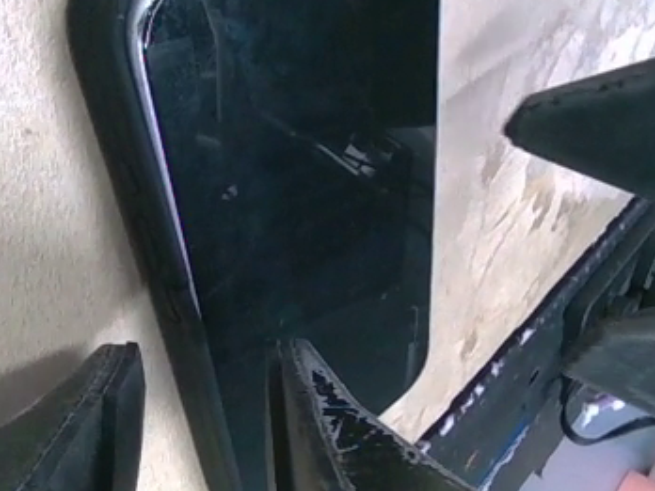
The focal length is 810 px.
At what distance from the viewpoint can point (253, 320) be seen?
16.8 centimetres

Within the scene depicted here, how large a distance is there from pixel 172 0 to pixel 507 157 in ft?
0.631

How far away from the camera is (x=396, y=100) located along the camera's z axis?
0.173 metres

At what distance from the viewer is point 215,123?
13.5 cm

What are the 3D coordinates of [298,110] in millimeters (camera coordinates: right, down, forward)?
(-6, -25, 151)

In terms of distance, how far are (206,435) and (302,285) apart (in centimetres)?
4.1

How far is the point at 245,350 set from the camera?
0.169m

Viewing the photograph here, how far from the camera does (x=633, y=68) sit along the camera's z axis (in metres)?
0.207

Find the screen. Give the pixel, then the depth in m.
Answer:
[294,121], 0.152 m

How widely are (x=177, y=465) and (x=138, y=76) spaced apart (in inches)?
4.07

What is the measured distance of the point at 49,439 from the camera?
94 mm

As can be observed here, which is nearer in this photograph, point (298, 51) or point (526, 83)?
point (298, 51)

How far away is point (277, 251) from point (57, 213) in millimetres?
48

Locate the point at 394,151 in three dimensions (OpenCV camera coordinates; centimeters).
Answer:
(1.4, -2.1, 18.0)

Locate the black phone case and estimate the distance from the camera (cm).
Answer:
(104, 44), 11.6 cm

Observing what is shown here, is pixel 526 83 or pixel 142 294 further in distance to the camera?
pixel 526 83

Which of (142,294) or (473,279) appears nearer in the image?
(142,294)

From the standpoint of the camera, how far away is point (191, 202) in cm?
13.9

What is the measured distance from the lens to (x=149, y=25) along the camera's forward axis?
116 millimetres
